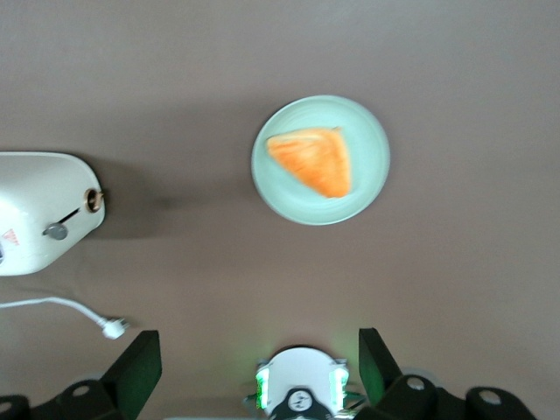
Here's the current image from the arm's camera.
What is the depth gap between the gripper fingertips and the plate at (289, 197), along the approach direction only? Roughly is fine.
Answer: The plate at (289, 197): 39 cm.
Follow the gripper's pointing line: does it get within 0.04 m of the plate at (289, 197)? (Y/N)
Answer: Y
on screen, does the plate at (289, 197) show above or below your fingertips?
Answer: In the image, the plate at (289, 197) is above the fingertips.
